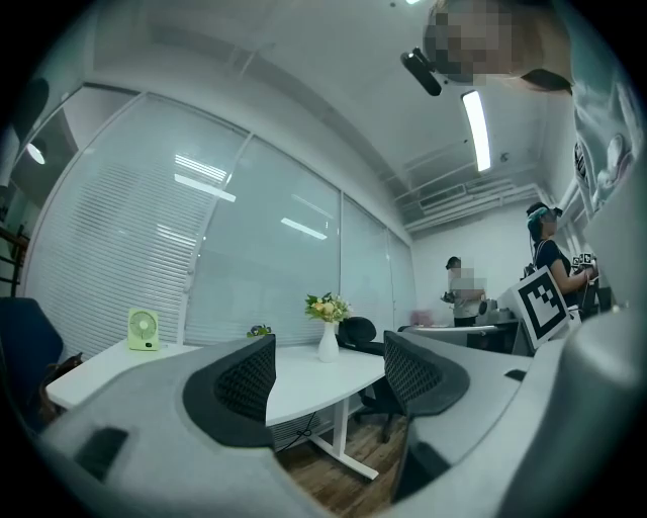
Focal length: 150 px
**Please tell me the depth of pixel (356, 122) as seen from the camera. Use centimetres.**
166.1

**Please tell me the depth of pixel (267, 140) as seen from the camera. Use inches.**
42.5

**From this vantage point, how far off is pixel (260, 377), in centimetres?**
6.7

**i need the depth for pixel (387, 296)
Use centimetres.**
189.4

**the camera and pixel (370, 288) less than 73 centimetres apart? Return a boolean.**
False

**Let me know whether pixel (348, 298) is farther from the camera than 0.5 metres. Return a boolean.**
True

